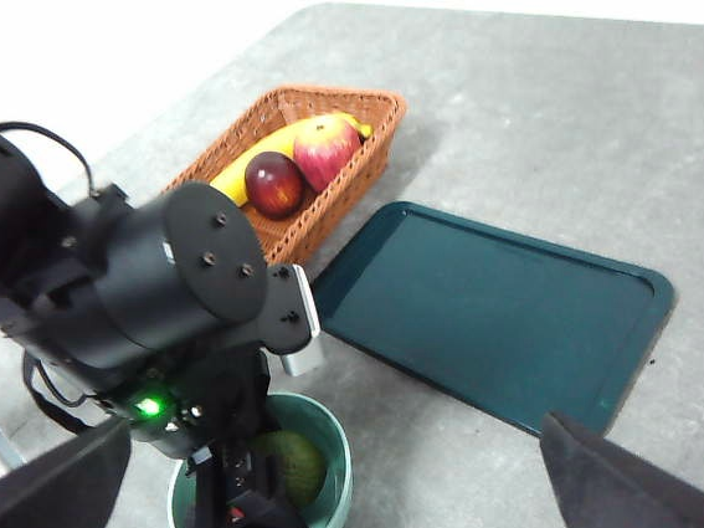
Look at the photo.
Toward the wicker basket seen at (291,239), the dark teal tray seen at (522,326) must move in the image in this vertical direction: up.
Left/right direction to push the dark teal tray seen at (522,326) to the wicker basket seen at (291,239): left.
